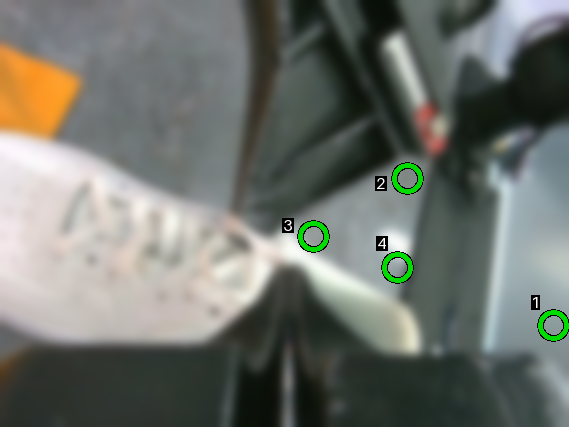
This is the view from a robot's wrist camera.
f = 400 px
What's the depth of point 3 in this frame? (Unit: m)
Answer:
0.344 meters.
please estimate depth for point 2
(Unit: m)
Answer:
0.420 meters.
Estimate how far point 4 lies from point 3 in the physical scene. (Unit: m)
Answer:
0.098 meters.
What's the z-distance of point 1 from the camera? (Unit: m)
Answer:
0.482 meters.
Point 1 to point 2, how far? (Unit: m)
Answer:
0.277 meters.
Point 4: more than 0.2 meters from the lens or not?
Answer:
Yep.
